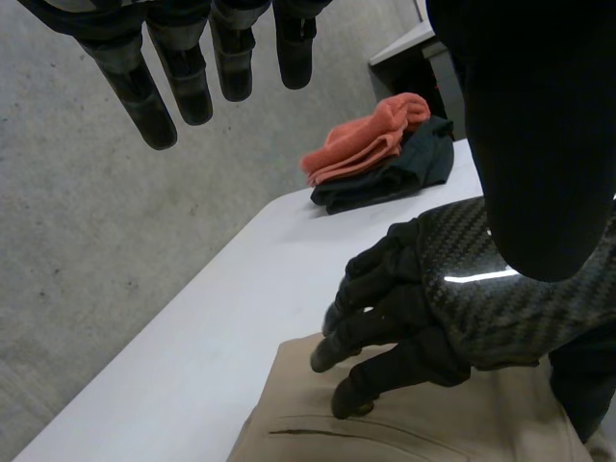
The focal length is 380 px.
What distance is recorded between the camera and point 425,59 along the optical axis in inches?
67.84

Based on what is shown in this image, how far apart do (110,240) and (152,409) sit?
1.094 feet

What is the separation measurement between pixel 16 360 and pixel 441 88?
1.615 meters

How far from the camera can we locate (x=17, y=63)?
0.586 meters

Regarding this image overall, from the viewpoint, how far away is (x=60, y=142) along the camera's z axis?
24.22 inches

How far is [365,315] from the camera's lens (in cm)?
20.8

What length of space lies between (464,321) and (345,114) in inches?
52.70

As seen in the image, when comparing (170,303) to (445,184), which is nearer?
(445,184)

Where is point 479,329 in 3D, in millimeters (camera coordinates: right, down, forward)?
(71, 40, 157)

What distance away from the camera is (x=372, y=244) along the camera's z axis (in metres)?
0.526

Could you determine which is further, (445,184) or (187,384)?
(445,184)

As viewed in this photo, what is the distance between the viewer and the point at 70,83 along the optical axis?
64.3 centimetres

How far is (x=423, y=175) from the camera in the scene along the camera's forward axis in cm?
57.7

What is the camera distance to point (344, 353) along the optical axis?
8.41 inches

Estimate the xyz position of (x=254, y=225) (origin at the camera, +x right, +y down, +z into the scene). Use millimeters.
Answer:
(-126, -20, 875)

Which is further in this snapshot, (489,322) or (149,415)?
(149,415)

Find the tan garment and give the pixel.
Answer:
[404, 434]

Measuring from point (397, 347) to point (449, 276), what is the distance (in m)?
0.044
